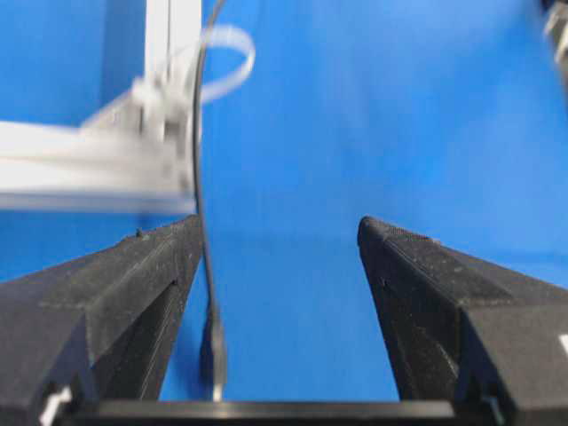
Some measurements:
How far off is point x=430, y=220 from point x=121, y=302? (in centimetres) 27.5 centimetres.
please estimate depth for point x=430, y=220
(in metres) 0.342 metres.
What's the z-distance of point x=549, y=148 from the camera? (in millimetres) 390 millimetres.
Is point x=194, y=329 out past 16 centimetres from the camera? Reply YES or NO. YES.
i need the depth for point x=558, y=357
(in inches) 2.8 inches.
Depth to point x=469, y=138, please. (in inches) 14.7 inches.
